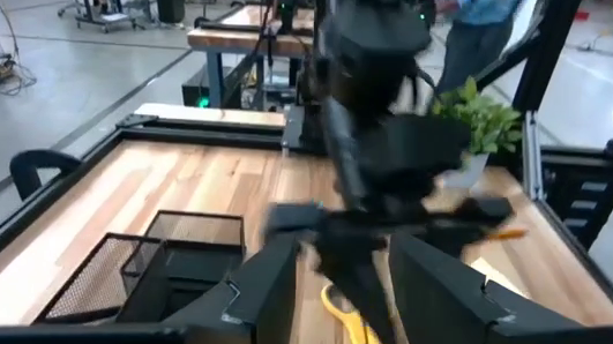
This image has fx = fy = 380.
How far back from the lens is the surface at x=206, y=195? 1.9 feet
How far back from the lens is the surface at x=68, y=2? 18.1 feet
How far back from the lens is the surface at x=47, y=119? 9.1 feet
How far back from the lens is the surface at x=535, y=165? 2.0 feet
How far back from the lens is the surface at x=133, y=111? 9.7 feet
How far back from the lens is the surface at x=367, y=246? 0.7 feet
